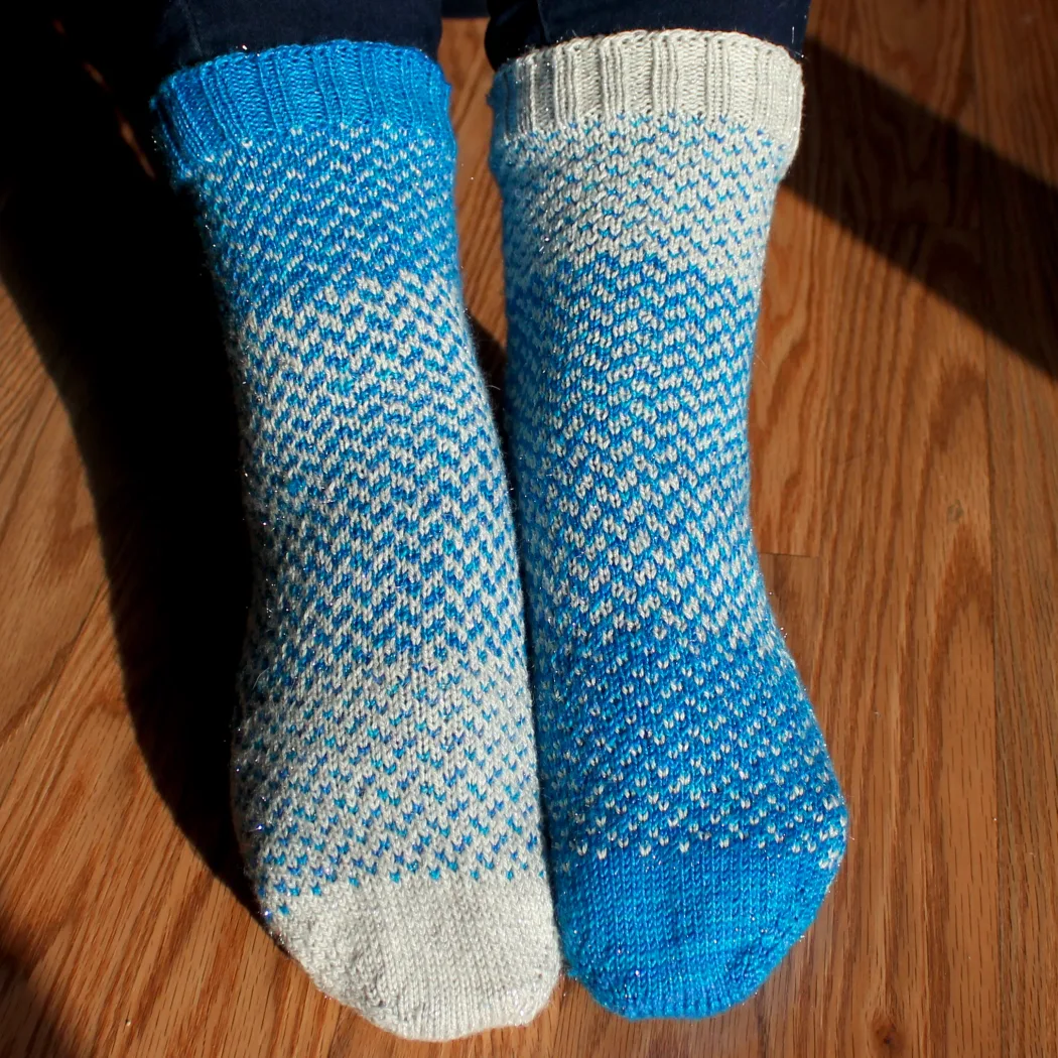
* **max dimension of the gray ribbed cuff @ (653, 83) (cm):** 9.4
* **the gray ribbed cuff @ (653, 83) depth from viewpoint (cm):** 51.0
* **the blue ribbed cuff @ (298, 96) length (cm):** 8.9
* **the gray ribbed cuff @ (653, 83) / the blue ribbed cuff @ (298, 96) distance (cm):** 10.9
